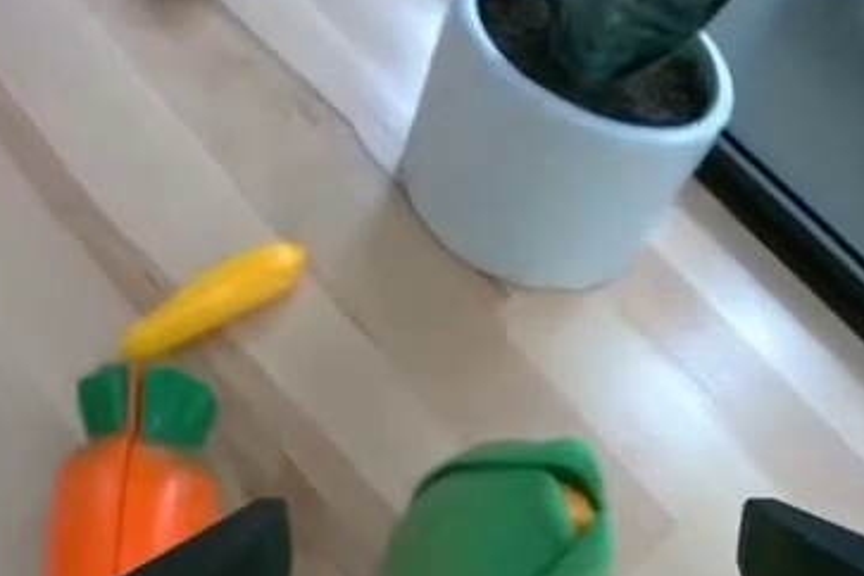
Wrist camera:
1. If the toy carrot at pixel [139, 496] were slid sideways to the nearer side edge of the photo, which edge would it reach, left or right?
A: left B: right
A
2. If the toy carrot drifted to the left in the image and the green toy didn't move, would the two get closer horizontally?
A: yes B: no
B
